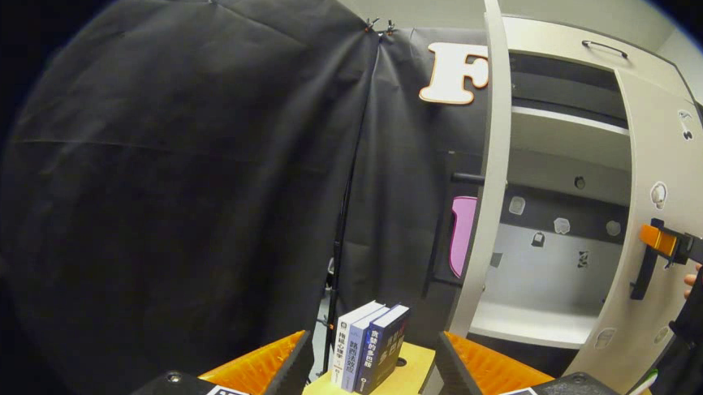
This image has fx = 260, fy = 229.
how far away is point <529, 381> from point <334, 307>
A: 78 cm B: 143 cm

A

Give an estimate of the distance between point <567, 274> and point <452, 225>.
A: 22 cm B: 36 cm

B

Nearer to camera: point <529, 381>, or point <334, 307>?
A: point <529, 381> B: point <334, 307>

A

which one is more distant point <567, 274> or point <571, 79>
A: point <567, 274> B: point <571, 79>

A

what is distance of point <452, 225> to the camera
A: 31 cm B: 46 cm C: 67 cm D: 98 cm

C

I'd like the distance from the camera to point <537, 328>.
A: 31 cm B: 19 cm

A

